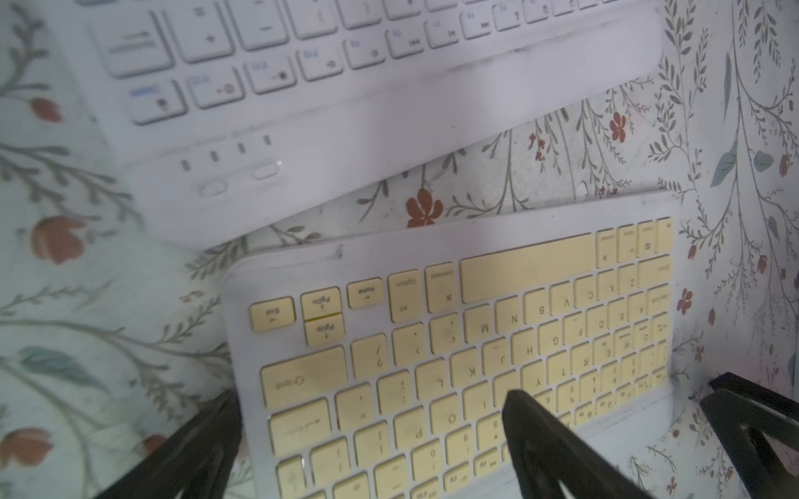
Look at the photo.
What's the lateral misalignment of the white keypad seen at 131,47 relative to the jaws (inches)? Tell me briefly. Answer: For the white keypad seen at 131,47: 2.6 inches left.
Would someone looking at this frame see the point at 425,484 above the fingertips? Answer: No.
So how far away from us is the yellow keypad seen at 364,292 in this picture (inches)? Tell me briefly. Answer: Roughly 4.0 inches.
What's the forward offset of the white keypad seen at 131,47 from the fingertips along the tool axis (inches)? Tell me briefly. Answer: Close to 1.0 inches.
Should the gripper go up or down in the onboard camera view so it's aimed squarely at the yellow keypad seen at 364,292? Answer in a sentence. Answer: The gripper should go up.
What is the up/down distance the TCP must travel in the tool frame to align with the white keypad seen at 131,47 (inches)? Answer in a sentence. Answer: Move 3.9 inches up.
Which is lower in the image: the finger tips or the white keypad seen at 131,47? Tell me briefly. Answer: In the image, the finger tips appear lower than the white keypad seen at 131,47.
